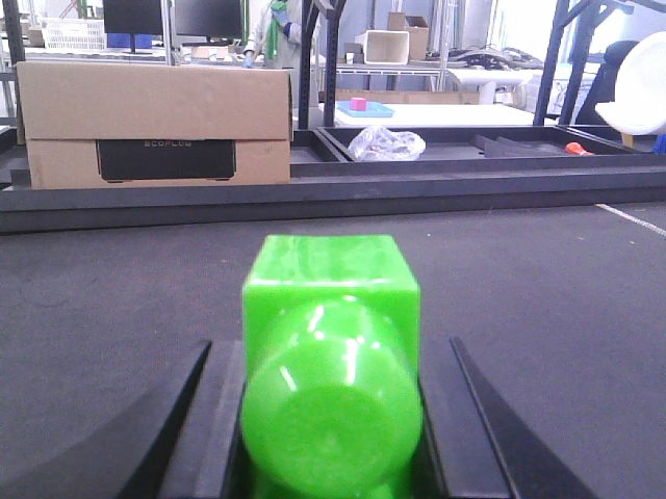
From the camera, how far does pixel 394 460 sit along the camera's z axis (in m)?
0.082

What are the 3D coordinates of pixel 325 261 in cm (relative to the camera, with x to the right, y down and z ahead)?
(0.1, 0.7, 10.6)

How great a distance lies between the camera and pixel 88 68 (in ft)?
2.778

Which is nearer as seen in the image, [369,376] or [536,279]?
[369,376]

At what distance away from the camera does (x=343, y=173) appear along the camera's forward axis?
1.252 metres

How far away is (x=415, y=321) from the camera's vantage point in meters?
0.096

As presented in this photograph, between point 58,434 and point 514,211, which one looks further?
point 514,211

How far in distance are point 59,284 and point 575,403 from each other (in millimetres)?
686

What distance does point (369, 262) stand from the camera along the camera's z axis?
0.344ft

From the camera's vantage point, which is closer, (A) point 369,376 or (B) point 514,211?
(A) point 369,376

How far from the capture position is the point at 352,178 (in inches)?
48.99

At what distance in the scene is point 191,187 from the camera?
0.931 metres

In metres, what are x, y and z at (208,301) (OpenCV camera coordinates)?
(-0.156, 0.104, 0.716)

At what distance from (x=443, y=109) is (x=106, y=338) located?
221.2cm

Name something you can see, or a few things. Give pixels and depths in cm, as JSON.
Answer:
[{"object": "crumpled plastic bag", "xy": [385, 143], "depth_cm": 175.2}, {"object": "glossy green block", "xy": [331, 313], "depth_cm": 9.0}, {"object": "belt", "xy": [541, 292], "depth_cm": 78.5}]

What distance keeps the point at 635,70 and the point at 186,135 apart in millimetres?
1604

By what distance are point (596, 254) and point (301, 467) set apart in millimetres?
980

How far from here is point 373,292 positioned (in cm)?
9.4
